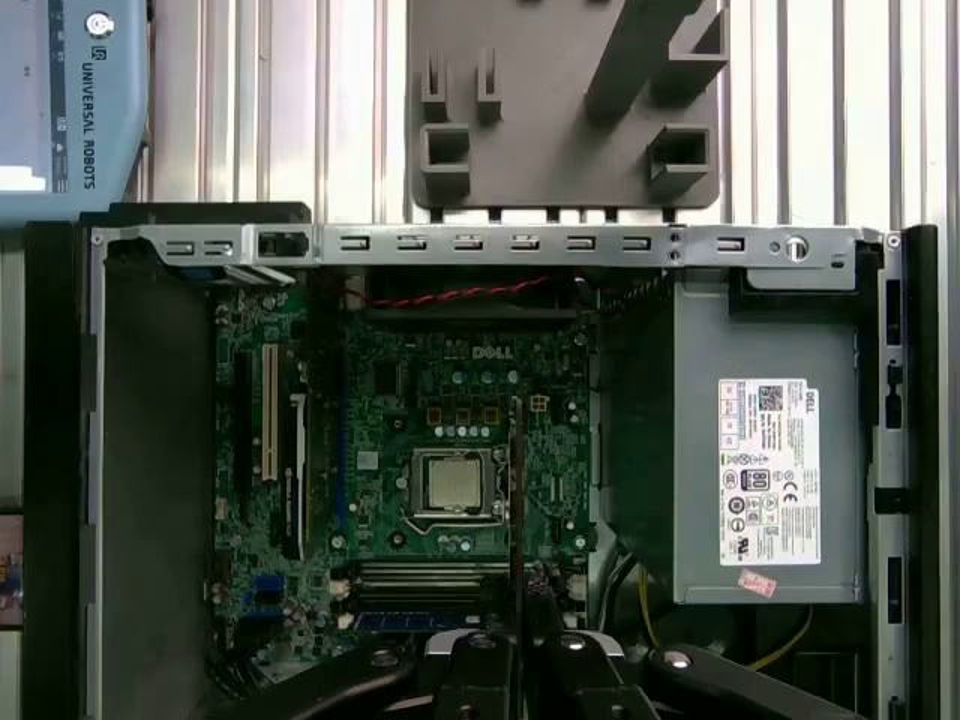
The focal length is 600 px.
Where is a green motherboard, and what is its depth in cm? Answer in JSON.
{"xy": [368, 431], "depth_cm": 38.5}
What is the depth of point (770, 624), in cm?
35.5
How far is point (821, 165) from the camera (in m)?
0.405
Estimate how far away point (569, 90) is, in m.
0.398
